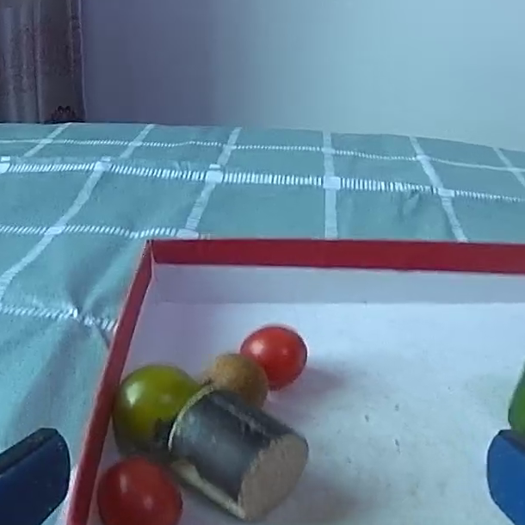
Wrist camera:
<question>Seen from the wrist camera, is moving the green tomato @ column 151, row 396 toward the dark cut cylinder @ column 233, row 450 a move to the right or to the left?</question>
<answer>Right</answer>
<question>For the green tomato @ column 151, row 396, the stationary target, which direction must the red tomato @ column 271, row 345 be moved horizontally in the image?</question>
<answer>Left</answer>
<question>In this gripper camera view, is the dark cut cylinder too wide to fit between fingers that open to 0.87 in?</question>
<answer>Yes</answer>
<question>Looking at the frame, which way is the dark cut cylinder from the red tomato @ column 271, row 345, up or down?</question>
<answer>Down</answer>
